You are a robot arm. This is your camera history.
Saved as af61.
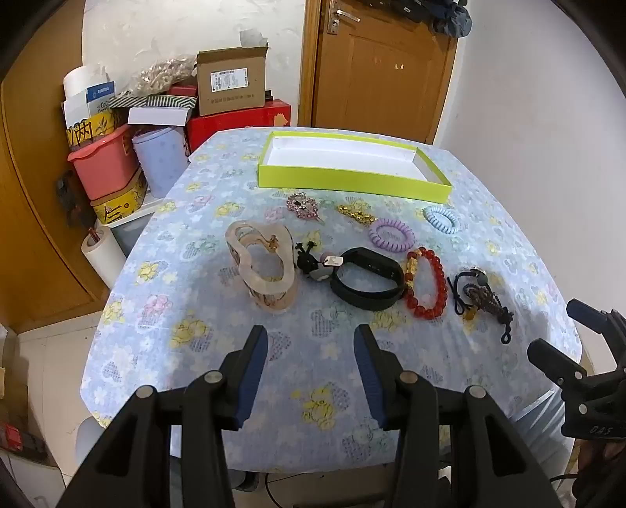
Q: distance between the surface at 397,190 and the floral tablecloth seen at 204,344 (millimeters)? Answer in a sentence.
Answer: Taking depth into account, the surface at 397,190 and the floral tablecloth seen at 204,344 are 296 millimeters apart.
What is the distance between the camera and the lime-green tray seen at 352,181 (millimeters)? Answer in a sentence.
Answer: Judging by eye, the lime-green tray seen at 352,181 is 298 millimeters from the camera.
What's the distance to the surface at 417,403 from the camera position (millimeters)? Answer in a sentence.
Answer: Along the camera's viewing axis, the surface at 417,403 is 61 millimeters out.
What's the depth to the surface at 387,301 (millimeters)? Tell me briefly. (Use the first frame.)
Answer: The surface at 387,301 is at a depth of 185 millimeters.
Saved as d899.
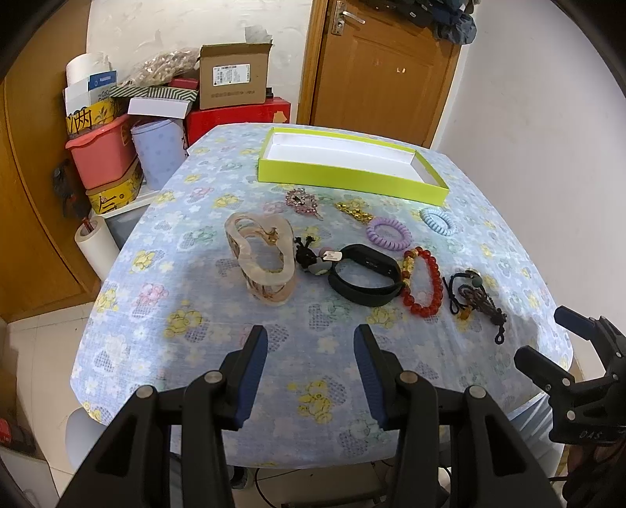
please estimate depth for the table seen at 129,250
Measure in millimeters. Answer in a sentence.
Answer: The range from the camera to the table seen at 129,250 is 200 millimeters.
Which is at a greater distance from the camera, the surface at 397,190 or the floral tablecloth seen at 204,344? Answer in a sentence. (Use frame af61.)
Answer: Of the surface at 397,190 and the floral tablecloth seen at 204,344, the camera is farther from the surface at 397,190.
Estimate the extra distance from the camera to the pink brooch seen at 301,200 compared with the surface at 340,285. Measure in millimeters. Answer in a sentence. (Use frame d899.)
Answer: The distance from the camera to the pink brooch seen at 301,200 exceeds that to the surface at 340,285 by 87 millimeters.
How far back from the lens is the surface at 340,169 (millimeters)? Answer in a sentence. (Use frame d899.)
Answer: The surface at 340,169 lies at roughly 289 millimeters from the camera.
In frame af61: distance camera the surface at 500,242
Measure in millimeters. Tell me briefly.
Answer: The camera depth at the surface at 500,242 is 275 millimeters.
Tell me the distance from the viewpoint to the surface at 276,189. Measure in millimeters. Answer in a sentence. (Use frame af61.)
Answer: The estimated depth of the surface at 276,189 from the camera is 302 millimeters.
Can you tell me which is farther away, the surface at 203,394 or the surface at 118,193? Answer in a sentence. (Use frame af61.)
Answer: Of the surface at 203,394 and the surface at 118,193, the one with the larger depth is the surface at 118,193.
